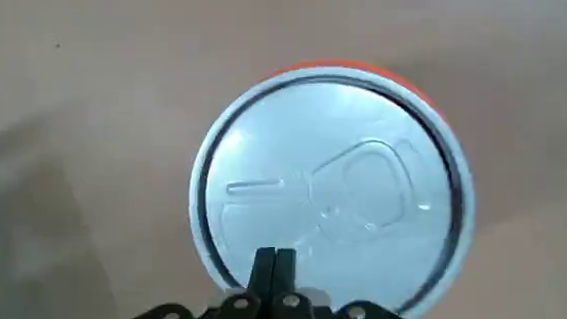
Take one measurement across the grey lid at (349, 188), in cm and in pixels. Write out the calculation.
Physical size ≈ 15.7 cm
Edges: (196, 160), (472, 211)
Size in pixels = sqrt((472 - 196)^2 + (211 - 160)^2) = 281 px
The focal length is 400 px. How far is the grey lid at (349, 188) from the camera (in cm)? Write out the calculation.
Distance = focal length * physical size / size in pixels = 400 * 15.7 / 281 = 22.3 cm
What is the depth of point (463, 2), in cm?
40.1
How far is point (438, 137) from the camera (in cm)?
21.2
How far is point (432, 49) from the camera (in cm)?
40.8
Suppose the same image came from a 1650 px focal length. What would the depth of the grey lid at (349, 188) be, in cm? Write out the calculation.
Distance = focal length * physical size / size in pixels = 1650 * 15.7 / 281 = 92.2 cm
